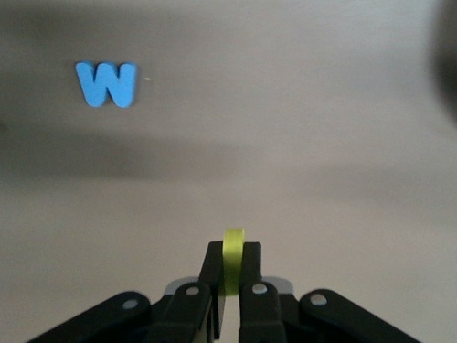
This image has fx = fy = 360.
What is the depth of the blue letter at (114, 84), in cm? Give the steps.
Actual size ≈ 3.6 cm
Opposite edges: (80, 83), (134, 86)
Size in pixels = √((134 - 80)² + (86 - 83)²) = 54 px
Distance from the camera = focal length · actual size / size in pixels = 360 · 3.6 / 54 = 24.0 cm
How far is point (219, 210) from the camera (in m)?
0.295
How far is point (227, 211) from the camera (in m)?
0.296
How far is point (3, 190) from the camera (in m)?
0.273
